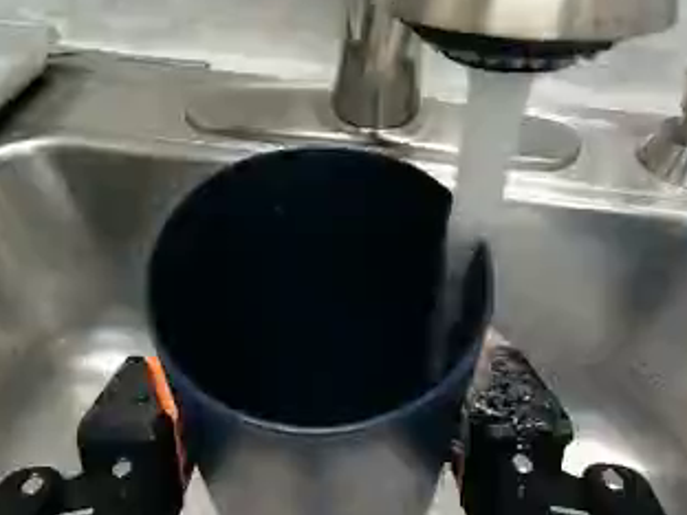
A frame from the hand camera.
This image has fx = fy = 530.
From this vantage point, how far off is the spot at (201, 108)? Roughly 36.2 cm.
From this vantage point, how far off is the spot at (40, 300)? Roughly 39.4 cm.
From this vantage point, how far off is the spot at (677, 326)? Roughly 35.0 cm.
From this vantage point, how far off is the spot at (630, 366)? Roughly 38.3 cm.
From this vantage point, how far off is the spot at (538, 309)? Roughly 37.2 cm.
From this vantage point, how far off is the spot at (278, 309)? Roughly 16.8 cm.
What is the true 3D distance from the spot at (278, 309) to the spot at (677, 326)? Roughly 29.8 cm.
